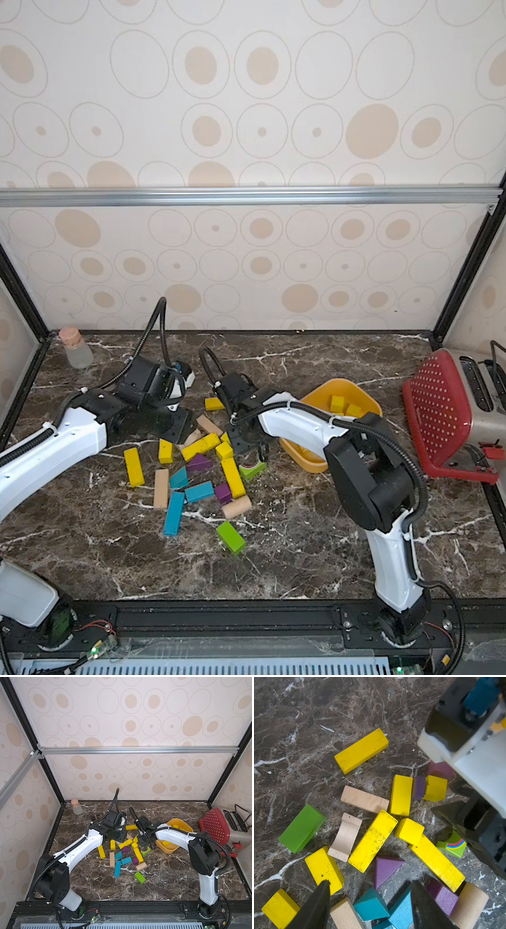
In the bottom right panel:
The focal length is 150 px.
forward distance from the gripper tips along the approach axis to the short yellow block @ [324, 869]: 7.8 centimeters
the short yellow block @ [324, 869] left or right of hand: Left
